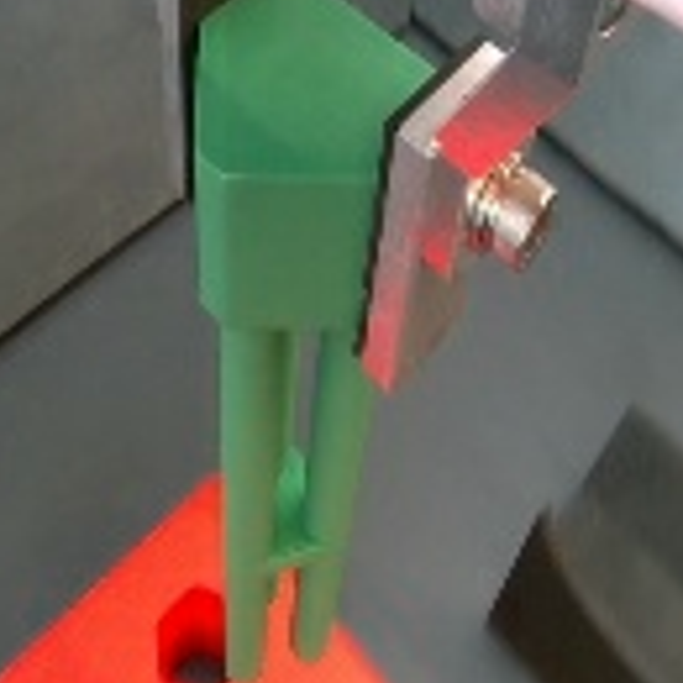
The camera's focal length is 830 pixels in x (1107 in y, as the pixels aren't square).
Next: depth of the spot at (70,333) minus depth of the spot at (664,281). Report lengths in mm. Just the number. -77
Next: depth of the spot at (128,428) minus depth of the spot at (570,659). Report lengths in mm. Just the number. 59
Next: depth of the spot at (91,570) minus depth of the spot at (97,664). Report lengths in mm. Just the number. 70
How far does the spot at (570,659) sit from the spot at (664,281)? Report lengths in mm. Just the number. 223
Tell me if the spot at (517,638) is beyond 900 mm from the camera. No.
